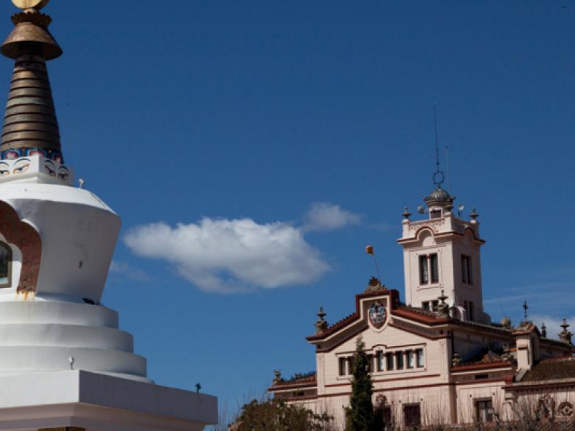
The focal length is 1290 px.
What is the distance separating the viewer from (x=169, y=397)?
28.5 meters

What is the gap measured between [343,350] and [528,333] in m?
11.0

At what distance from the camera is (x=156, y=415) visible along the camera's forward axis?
91.8 ft

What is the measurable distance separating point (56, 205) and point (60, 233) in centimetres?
64

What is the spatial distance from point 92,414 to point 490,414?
153ft

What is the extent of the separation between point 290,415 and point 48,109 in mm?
35429

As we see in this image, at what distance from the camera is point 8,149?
29592mm

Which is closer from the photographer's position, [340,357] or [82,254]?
[82,254]

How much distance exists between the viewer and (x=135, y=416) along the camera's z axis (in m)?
27.5

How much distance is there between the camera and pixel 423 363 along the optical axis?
73278 mm

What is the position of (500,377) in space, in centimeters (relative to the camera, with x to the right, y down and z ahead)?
(1150, 879, 7033)

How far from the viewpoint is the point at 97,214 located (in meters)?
28.9

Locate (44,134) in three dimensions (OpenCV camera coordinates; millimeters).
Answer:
(-5619, -1877, 29760)

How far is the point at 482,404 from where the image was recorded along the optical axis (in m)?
70.8

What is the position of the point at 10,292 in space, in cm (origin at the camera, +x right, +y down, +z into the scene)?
(-599, 168, 2785)

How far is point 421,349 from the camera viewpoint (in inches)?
2892

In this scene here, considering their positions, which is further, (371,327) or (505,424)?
(371,327)

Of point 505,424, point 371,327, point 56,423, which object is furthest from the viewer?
point 371,327

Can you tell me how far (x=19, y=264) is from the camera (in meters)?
27.9

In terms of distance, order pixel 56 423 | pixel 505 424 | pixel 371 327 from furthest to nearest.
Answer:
pixel 371 327, pixel 505 424, pixel 56 423

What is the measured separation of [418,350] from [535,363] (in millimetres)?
6647

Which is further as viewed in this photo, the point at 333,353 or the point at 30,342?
the point at 333,353

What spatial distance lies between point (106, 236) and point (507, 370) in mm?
44553
